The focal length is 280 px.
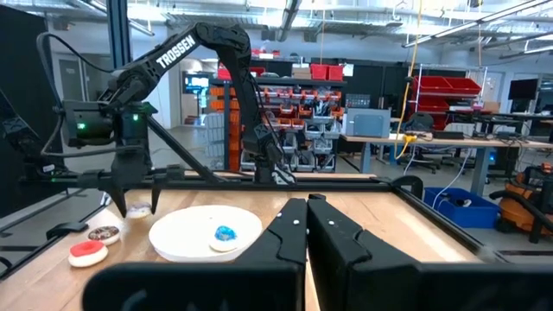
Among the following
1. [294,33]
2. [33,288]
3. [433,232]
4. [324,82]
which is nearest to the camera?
[33,288]

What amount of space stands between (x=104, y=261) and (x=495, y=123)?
367.0 cm

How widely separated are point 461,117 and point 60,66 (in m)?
5.60

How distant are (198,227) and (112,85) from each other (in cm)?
28.8

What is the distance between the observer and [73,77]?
14.322ft

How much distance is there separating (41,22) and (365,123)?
9.769 feet

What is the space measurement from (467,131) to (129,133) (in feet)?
9.82

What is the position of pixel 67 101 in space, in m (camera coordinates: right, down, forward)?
(-0.332, -0.088, 0.441)

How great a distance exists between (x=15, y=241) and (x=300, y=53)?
14.180 feet

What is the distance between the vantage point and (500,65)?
467.9cm

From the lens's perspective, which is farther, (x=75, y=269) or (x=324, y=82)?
(x=324, y=82)

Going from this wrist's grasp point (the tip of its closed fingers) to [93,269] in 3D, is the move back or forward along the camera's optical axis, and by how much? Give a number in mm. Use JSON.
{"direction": "forward", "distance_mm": 297}

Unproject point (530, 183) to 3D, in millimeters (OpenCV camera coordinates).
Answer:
(1944, 207, 2117)

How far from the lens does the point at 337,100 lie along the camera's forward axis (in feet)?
7.83

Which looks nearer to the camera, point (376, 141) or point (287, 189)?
point (287, 189)

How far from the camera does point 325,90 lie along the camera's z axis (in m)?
2.40

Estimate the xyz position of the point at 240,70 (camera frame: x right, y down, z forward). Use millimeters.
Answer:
(-83, -199, 647)

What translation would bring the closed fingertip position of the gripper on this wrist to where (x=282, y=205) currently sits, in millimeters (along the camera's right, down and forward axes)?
(2, 97, 559)

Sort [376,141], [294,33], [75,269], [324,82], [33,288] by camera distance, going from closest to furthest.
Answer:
[33,288]
[75,269]
[376,141]
[324,82]
[294,33]

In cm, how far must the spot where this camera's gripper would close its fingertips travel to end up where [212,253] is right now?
36.7

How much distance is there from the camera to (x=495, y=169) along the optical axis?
10.484 feet

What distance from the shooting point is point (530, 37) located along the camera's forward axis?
4500 mm

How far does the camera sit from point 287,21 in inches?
175.38

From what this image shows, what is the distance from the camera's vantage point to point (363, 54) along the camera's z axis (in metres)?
4.80

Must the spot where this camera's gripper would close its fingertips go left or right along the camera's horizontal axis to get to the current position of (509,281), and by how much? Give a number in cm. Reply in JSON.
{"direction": "right", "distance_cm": 1.9}

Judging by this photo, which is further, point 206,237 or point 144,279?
point 206,237

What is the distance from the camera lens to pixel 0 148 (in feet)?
6.72
